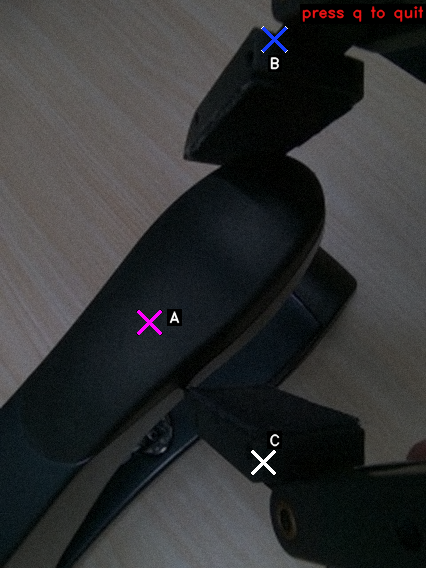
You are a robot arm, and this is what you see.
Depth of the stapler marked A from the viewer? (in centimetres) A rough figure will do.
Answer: 9 centimetres.
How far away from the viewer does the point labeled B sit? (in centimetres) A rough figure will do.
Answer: 7 centimetres.
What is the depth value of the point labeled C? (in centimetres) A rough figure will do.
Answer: 7 centimetres.
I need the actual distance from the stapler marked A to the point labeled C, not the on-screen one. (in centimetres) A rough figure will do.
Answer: 4 centimetres.
